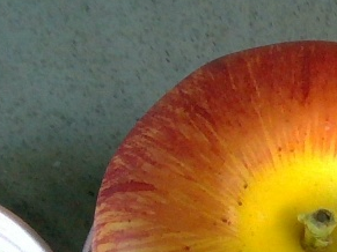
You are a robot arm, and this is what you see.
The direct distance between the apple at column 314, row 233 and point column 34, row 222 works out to nineteen centimetres.
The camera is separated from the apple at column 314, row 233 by six centimetres.
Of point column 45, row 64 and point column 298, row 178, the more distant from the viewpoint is point column 45, row 64.
